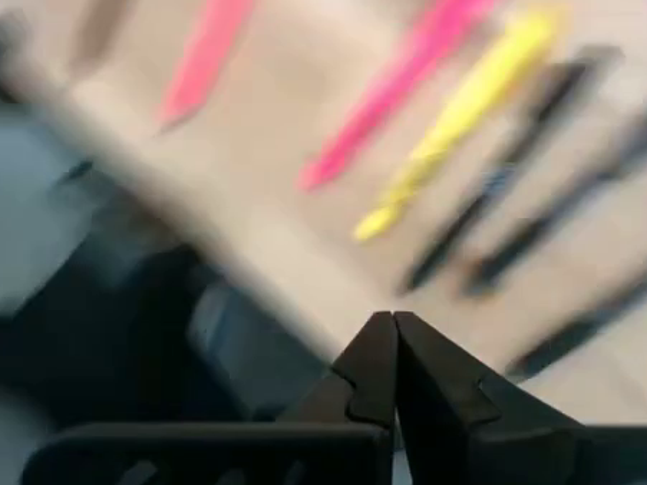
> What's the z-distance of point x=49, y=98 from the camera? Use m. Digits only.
0.312
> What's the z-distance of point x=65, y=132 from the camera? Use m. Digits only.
0.310
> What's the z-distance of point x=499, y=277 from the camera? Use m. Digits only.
0.223
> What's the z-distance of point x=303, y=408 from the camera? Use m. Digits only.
0.062
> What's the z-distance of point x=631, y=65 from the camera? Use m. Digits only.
0.196
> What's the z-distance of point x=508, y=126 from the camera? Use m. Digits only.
0.216
